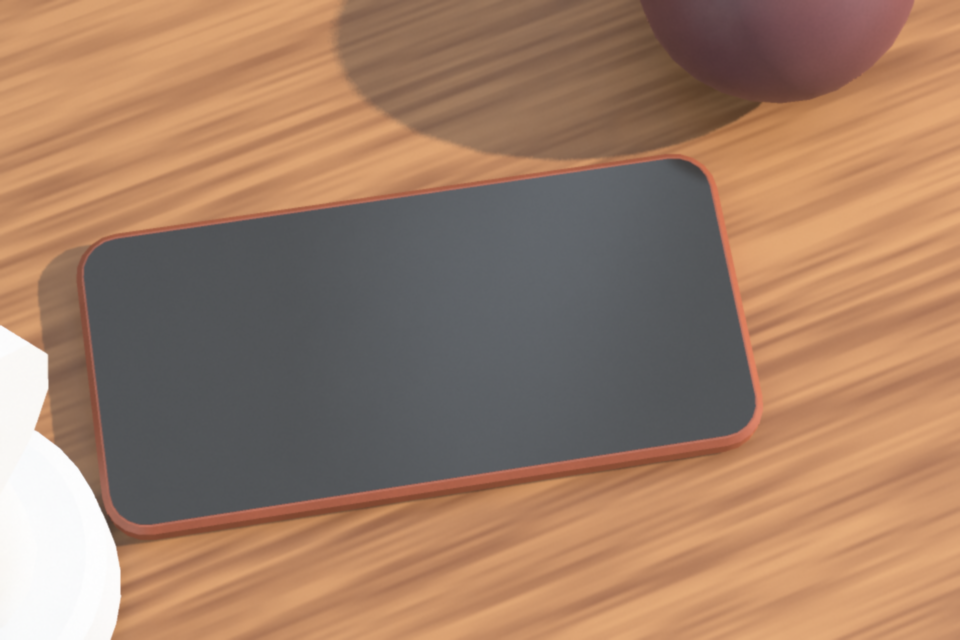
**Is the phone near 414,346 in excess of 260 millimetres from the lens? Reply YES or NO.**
YES

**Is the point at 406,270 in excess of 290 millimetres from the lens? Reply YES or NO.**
YES

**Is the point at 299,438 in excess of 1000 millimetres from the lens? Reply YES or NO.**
NO

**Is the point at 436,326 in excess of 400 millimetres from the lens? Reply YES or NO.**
YES

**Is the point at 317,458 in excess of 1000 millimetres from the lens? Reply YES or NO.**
NO

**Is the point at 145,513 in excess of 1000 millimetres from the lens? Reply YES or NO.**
NO

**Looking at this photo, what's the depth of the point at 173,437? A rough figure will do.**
~579 millimetres

